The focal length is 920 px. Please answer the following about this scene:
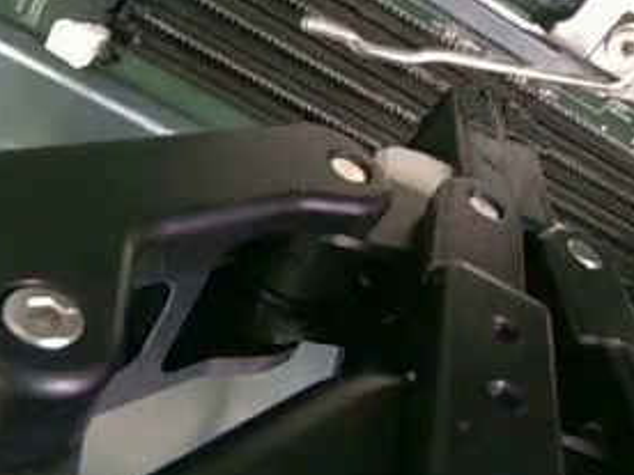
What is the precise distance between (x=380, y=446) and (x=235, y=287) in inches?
1.36

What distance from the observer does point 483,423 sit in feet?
0.253

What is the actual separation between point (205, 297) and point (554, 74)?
10.8 centimetres

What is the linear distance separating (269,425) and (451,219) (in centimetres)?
4.3

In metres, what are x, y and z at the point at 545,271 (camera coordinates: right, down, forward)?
(0.029, 0.004, 0.115)

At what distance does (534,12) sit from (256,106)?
2.46 inches

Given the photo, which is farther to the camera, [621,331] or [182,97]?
[182,97]

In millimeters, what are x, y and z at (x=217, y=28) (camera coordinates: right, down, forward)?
(-20, -43, 187)

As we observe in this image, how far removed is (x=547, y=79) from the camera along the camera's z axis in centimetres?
18.7

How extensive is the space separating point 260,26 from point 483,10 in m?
0.046

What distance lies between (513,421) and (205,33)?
0.130m

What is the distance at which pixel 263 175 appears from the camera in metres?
0.101

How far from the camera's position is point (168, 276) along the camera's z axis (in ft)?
0.302

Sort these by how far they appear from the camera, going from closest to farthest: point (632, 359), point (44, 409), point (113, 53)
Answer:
point (44, 409)
point (632, 359)
point (113, 53)

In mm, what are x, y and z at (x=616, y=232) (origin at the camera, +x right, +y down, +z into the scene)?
(70, -1, 207)

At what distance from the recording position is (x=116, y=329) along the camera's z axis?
0.075 metres

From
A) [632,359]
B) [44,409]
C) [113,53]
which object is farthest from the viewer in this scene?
[113,53]

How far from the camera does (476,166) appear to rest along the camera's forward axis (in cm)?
13.0

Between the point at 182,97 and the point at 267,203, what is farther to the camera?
the point at 182,97

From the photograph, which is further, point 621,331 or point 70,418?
point 621,331

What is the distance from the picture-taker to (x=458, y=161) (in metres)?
0.131

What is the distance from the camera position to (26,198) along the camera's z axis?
83 mm

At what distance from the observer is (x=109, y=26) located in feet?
0.598
